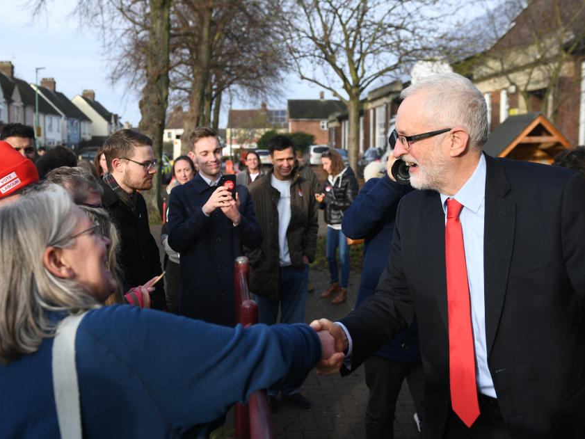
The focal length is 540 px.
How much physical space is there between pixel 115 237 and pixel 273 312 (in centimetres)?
298

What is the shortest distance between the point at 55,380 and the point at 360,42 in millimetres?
18439

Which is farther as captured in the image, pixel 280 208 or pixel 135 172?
pixel 280 208

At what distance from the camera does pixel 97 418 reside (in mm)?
1393

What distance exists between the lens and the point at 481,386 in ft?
7.38

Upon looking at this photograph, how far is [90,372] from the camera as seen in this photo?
135cm

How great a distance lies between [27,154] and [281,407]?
3676mm

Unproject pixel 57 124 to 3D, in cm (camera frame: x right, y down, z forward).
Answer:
(-2962, -1192, 6800)

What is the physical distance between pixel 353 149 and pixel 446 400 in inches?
720

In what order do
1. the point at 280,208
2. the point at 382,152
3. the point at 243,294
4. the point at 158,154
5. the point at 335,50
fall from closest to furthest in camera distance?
the point at 243,294 < the point at 280,208 < the point at 158,154 < the point at 335,50 < the point at 382,152

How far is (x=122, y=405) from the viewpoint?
4.58 ft

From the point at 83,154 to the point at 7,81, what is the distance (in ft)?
77.2

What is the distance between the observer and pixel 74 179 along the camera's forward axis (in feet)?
9.69

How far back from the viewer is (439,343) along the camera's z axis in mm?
2339

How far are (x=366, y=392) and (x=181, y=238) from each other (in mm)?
2456

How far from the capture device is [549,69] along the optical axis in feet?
55.9

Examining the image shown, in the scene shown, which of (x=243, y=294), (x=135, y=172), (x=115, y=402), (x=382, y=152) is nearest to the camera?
(x=115, y=402)

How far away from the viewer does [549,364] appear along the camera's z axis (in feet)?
6.95

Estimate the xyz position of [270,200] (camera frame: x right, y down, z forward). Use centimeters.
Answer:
(-22, -20, 552)

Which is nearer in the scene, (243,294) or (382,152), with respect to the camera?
(243,294)

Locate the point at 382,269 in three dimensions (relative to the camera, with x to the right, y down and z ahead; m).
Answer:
(0.58, 0.32, 3.52)

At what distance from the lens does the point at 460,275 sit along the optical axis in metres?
2.26

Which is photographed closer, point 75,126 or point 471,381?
point 471,381
